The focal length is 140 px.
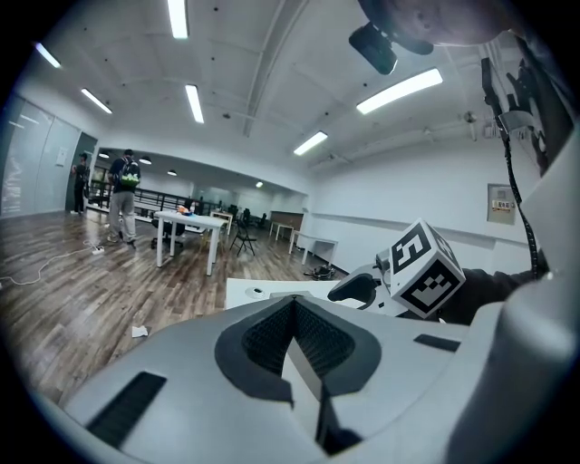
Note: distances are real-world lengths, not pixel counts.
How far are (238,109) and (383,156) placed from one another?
3.731m

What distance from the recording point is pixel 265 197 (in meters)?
5.944

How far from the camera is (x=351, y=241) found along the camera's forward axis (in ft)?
10.780

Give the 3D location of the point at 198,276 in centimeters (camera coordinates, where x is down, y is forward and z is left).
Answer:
(62.3, 157.4, 124.4)

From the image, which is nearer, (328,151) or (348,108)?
(348,108)

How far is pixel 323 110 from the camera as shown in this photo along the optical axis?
2289 millimetres

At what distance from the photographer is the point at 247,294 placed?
0.392 meters

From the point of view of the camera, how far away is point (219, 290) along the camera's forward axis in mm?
1466

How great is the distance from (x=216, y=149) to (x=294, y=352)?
15.825 feet

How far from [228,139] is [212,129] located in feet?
2.017

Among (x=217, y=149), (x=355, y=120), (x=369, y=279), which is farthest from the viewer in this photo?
(x=217, y=149)

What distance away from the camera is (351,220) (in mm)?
3398

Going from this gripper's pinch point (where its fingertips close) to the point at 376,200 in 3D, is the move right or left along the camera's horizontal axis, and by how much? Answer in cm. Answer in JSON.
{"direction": "right", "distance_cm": 187.4}

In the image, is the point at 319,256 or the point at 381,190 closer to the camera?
the point at 381,190

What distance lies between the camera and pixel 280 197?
621.2 centimetres

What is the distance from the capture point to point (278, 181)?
4.477m

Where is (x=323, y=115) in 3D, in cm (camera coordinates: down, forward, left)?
(-251.3, 244.0, -69.4)

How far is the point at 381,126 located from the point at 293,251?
4134 millimetres

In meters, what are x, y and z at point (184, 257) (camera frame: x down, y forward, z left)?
(0.460, 1.919, 1.794)

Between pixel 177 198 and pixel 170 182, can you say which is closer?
pixel 177 198

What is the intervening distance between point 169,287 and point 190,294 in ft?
0.901

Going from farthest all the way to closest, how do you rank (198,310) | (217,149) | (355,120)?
(217,149) → (355,120) → (198,310)

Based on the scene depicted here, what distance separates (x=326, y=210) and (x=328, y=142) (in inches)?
78.58

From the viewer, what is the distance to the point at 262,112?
8.810 ft

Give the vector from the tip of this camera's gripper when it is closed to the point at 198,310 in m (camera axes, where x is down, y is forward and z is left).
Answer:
(0.703, 0.927, 0.886)

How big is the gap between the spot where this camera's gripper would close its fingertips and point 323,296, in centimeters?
44.7

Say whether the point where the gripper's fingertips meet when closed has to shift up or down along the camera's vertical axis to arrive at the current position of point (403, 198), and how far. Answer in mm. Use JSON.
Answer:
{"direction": "up", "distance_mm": 680}
